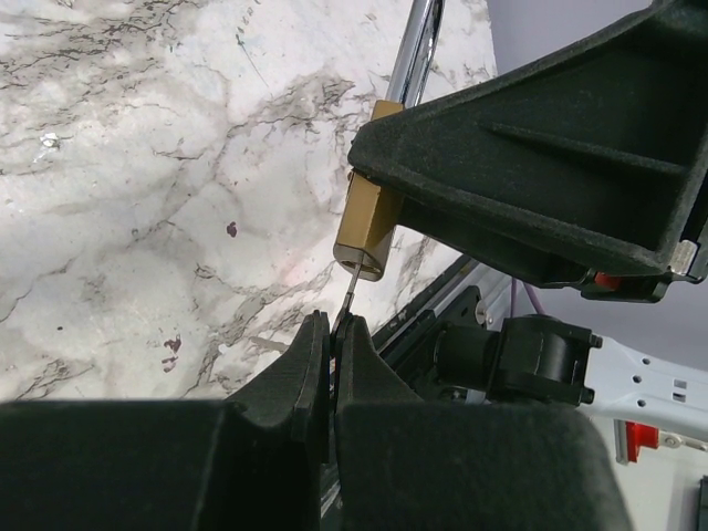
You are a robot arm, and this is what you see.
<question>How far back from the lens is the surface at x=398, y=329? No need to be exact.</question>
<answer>0.42 m</answer>
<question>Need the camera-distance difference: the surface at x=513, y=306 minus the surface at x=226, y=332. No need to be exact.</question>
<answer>0.34 m</answer>
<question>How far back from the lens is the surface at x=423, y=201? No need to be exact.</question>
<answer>0.12 m</answer>
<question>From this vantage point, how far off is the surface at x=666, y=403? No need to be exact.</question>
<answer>0.32 m</answer>
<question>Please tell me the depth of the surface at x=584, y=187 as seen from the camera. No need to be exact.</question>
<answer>0.11 m</answer>
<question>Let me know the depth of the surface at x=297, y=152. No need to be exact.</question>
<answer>0.32 m</answer>
